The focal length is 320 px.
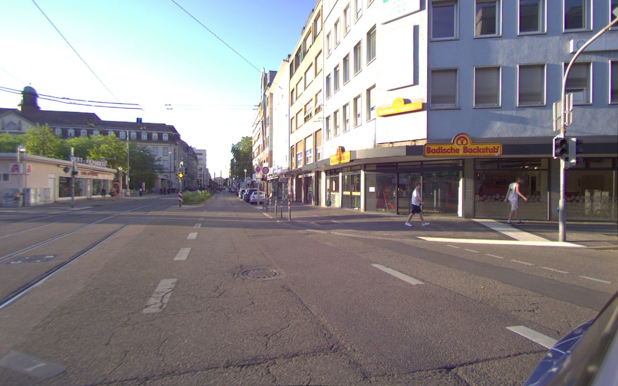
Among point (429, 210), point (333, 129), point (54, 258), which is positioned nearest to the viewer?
point (54, 258)

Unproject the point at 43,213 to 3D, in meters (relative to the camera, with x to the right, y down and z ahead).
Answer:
(-15.08, 1.35, 18.43)

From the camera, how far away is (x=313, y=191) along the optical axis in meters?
28.3

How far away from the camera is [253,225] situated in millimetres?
13271

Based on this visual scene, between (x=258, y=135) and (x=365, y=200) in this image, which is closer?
(x=365, y=200)

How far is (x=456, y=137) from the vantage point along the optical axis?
42.2 ft

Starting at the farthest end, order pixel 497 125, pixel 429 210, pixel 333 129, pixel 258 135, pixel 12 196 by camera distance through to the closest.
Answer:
pixel 258 135 → pixel 12 196 → pixel 333 129 → pixel 429 210 → pixel 497 125

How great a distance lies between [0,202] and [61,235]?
72.3 feet

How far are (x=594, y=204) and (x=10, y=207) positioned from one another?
35.0 m

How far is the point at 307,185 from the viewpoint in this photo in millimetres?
31579

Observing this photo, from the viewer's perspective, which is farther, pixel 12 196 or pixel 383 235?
pixel 12 196

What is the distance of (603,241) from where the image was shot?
917cm

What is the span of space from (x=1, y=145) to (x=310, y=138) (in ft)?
265

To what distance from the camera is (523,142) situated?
491 inches

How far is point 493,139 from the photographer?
46.6 feet

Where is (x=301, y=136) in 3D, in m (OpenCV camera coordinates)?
(-0.32, -5.18, 32.65)

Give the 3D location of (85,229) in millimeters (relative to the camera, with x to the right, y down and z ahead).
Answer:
(-7906, 1390, 11522)

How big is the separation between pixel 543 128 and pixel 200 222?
50.9 feet

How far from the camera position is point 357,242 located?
919cm

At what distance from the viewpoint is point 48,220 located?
14738 mm

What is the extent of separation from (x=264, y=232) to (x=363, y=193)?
877 centimetres

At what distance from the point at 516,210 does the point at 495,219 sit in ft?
4.28
